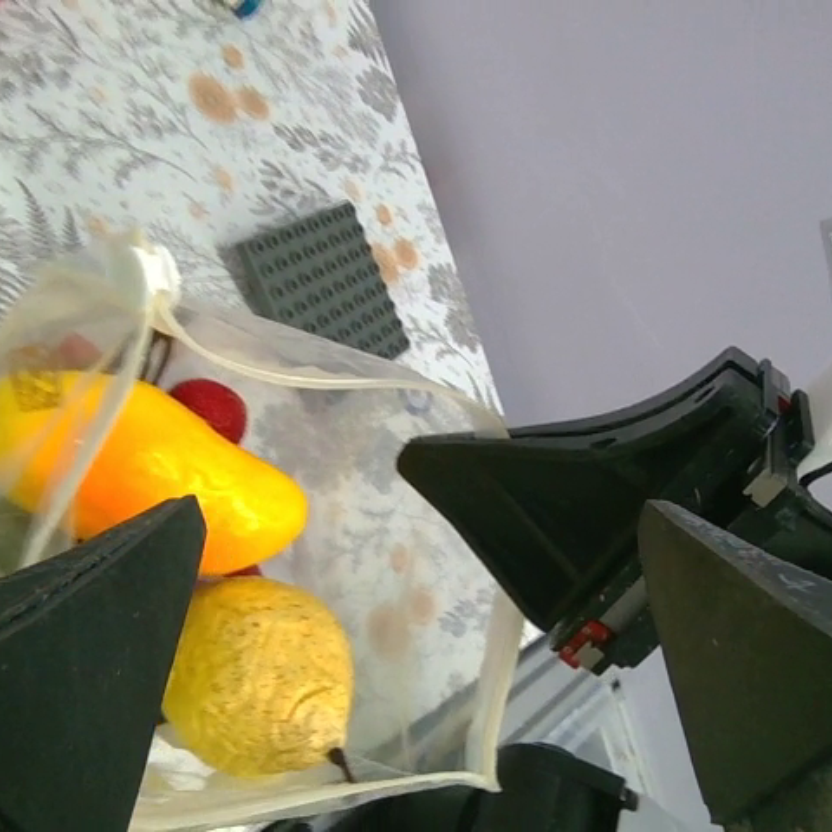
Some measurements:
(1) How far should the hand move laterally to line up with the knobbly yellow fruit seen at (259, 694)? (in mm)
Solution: 54 mm to the left
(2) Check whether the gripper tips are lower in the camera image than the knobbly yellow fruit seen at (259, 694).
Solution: no
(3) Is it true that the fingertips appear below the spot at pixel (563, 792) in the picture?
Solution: no
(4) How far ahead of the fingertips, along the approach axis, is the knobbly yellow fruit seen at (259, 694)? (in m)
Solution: 0.008 m
